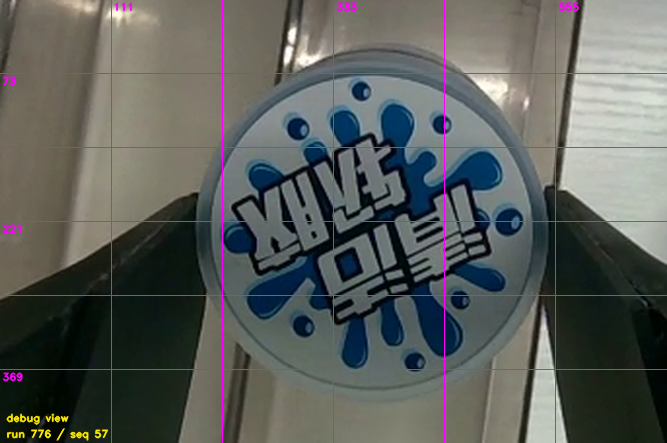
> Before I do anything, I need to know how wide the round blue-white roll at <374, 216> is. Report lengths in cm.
6.3 cm
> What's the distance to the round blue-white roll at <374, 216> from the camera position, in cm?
13.9 cm
